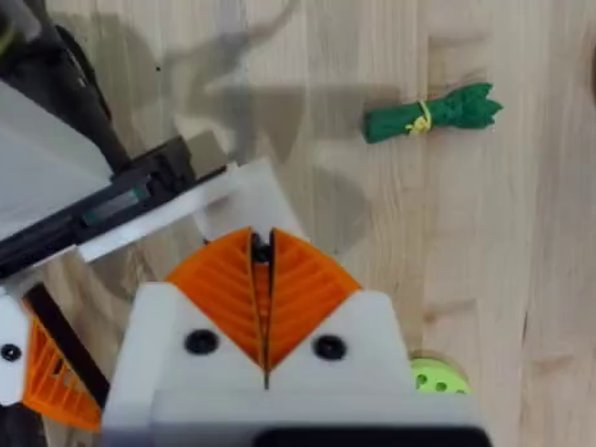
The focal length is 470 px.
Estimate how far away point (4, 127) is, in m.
0.133
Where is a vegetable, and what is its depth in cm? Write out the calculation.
Pixel: (431, 113)
Edges: (364, 121), (499, 103)
Span in pixels = √((499 - 364)² + (121 - 103)²) = 136 px
True span ≈ 9.8 cm
Depth = focal length · true span / span in pixels = 470 · 9.8 / 136 = 33.9 cm
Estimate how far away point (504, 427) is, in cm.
44.2
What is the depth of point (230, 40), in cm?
35.9
